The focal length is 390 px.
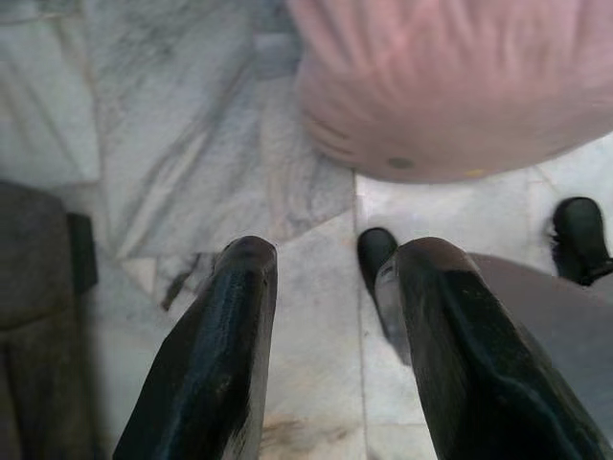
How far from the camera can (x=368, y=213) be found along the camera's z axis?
0.613 m

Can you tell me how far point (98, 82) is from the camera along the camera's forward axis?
2.122 feet

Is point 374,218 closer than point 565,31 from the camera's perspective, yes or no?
No

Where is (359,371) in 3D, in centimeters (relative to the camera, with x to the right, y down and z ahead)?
(8.0, 23.0, 62.7)

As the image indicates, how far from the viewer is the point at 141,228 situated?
2.153 ft

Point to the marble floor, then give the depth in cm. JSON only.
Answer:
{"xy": [192, 145], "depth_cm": 63.5}

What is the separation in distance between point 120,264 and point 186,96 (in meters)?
0.305

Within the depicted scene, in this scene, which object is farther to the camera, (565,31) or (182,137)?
(182,137)

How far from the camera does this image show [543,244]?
591 millimetres

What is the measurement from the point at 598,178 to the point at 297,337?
521 mm

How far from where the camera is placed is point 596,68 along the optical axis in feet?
1.000

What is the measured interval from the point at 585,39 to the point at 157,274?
0.632m

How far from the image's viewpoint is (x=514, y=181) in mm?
588

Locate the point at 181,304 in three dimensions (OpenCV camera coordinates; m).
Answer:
(-0.218, 0.128, 0.656)

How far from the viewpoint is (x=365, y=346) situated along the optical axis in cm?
62.4

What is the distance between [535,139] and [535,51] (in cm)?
11.4

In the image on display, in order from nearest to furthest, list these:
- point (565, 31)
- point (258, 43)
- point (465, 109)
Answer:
point (565, 31), point (465, 109), point (258, 43)

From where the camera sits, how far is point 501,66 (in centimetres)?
30.7
